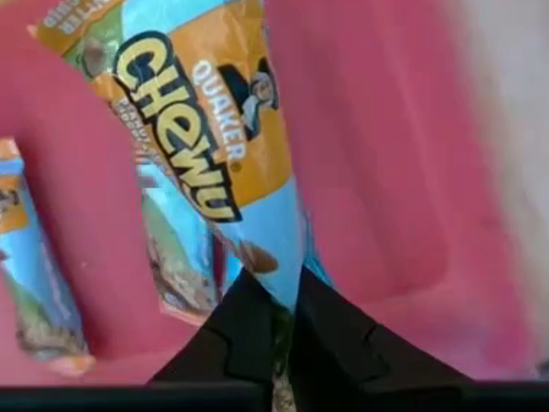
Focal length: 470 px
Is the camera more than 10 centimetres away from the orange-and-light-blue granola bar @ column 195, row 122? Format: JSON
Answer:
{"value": false}
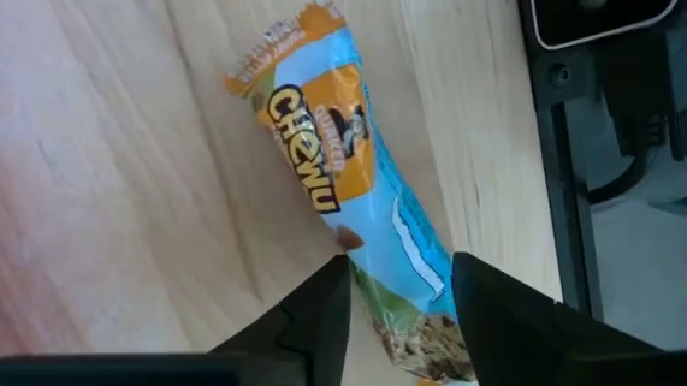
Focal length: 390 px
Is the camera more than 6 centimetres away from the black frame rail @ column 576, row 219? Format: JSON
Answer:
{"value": true}
